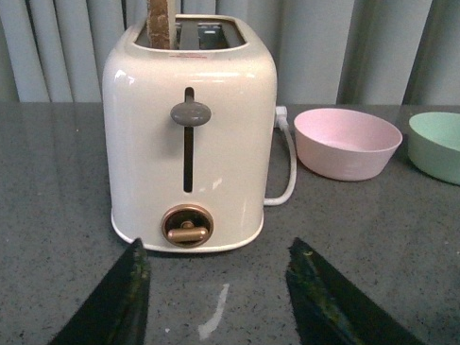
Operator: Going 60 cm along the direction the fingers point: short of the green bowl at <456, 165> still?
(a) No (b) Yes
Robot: (a) No
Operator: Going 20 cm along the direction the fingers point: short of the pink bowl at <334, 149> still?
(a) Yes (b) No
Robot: (a) Yes
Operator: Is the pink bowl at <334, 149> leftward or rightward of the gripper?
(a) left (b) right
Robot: (b) right
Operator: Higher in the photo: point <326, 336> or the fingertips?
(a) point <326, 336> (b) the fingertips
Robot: (b) the fingertips
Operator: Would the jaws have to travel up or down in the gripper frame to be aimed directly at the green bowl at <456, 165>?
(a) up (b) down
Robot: (b) down
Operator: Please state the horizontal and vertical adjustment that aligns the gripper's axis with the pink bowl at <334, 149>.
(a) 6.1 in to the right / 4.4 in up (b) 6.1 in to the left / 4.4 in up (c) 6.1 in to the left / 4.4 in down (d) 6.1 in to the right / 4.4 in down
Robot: (d) 6.1 in to the right / 4.4 in down
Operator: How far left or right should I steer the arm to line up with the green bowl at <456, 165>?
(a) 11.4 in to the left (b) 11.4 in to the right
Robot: (b) 11.4 in to the right
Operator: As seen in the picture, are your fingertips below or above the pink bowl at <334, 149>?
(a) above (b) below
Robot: (b) below
